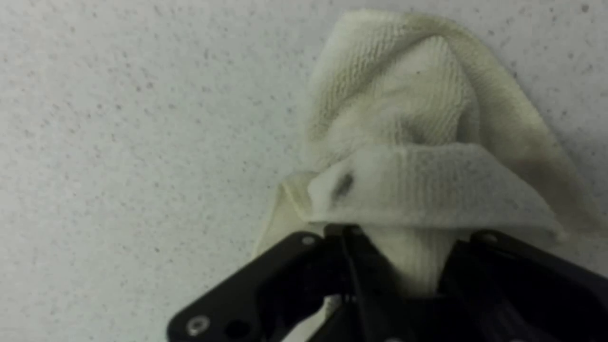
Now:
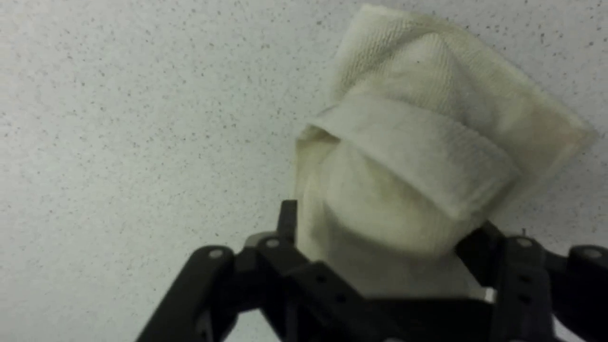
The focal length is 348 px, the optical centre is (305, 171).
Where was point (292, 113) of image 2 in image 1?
[226, 55]
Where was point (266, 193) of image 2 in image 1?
[211, 180]
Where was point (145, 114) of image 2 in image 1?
[32, 87]
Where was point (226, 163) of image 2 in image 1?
[150, 143]
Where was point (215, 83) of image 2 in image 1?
[115, 26]
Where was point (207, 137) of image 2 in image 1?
[118, 108]
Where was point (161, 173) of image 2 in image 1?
[69, 170]
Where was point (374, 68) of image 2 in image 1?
moved
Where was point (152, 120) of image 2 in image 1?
[42, 94]
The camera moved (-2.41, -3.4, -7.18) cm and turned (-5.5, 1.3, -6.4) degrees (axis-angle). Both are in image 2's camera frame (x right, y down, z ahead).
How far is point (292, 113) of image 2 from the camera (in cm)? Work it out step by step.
In image 1: (226, 55)
Lens distortion: small
Without the rotation = (226, 55) rotated by (5.5, -1.3, 6.4) degrees = (230, 7)
Parallax in y = 7 - 113 = -106 px
Pixels from centre = 7 - 171 = -164 px
Depth = (focal length × move down - pixels from centre × move ahead) / parallax = (348 × (-3.4) - (-164) × (-7.18)) / (-106) = (-1183.2 - 1177.52) / (-106) = -2360.72 / (-106) = 22.3 cm
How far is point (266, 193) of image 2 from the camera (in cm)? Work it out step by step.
In image 1: (211, 180)
Lens distortion: small
Without the rotation = (211, 180) rotated by (5.5, -1.3, 6.4) degrees = (204, 135)
Parallax in x = 204 - 266 = -62 px
Pixels from centre = 204 - 305 = -101 px
Depth = (focal length × move right - pixels from centre × move ahead) / parallax = (348 × (-2.41) - (-101) × (-7.18)) / (-62) = (-838.68 - 725.18) / (-62) = -1563.86 / (-62) = 25.2 cm
